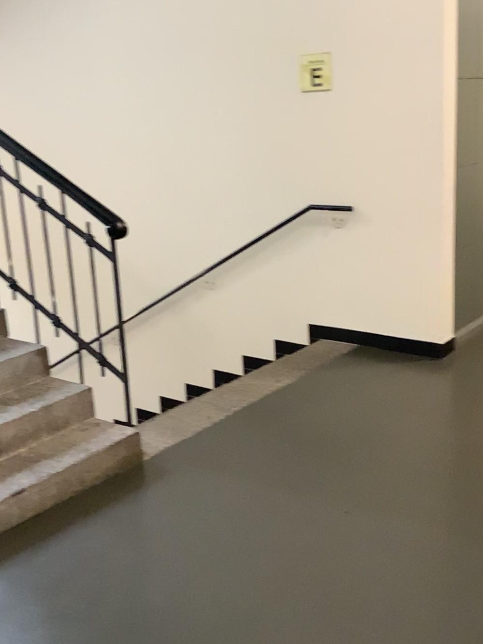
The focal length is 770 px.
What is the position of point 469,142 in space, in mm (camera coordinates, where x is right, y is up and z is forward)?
(1449, 1140, 4786)

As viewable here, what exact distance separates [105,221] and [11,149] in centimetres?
59

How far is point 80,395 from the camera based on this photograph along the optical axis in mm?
3615

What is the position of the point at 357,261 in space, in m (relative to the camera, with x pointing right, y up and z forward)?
(0.72, 0.37, 4.70)

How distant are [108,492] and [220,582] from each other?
83 centimetres

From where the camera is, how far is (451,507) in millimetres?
2857

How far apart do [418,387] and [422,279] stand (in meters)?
0.73

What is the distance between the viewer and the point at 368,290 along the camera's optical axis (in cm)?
470

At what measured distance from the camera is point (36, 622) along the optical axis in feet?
7.77

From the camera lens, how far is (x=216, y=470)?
3.28 m

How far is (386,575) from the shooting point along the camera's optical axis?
8.12ft

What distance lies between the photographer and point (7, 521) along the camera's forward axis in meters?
2.91

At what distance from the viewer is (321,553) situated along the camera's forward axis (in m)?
2.62

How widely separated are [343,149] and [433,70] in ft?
2.32

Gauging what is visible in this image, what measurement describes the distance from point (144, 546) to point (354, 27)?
10.1 ft

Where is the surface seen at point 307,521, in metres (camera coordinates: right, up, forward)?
(0.24, -0.73, 2.83)

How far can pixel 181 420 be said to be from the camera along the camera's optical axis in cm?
381
